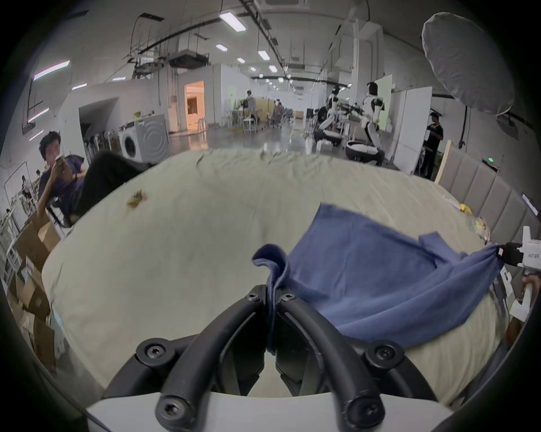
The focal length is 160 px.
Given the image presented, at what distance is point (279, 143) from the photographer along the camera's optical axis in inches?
139.54

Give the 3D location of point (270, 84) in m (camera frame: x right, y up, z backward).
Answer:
(-0.019, 5.556, -5.223)

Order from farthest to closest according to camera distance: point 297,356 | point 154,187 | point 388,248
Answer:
point 154,187 > point 388,248 > point 297,356

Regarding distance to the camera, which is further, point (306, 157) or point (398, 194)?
point (306, 157)

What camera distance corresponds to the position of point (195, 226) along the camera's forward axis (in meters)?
0.35

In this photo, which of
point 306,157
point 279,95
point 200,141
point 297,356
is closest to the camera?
point 297,356

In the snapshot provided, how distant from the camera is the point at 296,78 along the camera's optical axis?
4.95 meters

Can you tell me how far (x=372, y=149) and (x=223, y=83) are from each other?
633.9cm

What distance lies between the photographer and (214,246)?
30.9 centimetres

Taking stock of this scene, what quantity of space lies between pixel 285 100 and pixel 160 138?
18.478 ft

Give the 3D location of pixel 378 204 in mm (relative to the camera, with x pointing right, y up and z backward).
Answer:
(369, 41, -471)

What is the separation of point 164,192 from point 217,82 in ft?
23.62

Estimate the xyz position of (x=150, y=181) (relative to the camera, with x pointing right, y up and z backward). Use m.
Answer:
(-0.531, 0.155, -0.571)

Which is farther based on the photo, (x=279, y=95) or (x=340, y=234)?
(x=279, y=95)

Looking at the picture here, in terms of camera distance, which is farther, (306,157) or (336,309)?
(306,157)

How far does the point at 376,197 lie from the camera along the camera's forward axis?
0.52 meters

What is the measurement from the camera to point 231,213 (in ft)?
1.31

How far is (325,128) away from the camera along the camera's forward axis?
3.45 meters

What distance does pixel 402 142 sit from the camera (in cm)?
228.6

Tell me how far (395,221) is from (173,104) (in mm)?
8233

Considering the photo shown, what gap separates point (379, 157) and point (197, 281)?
3.12m

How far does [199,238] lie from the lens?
0.32 meters

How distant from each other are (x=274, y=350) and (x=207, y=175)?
2.070ft
